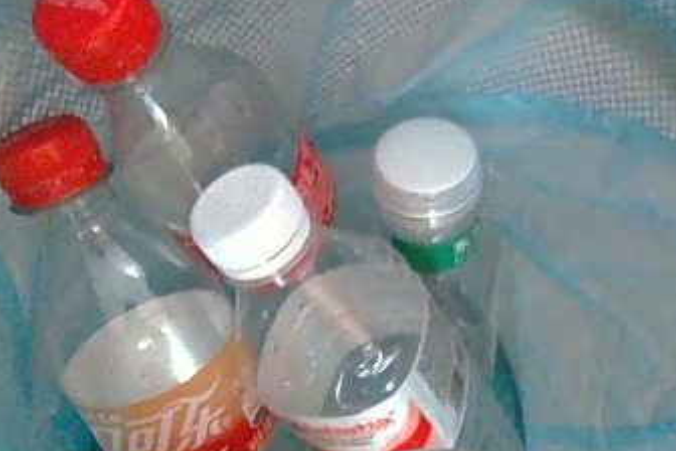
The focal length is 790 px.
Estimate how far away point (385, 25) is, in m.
0.255
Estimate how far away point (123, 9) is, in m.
0.200
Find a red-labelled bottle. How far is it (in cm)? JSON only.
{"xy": [198, 113], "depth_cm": 24.3}
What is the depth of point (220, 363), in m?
0.256
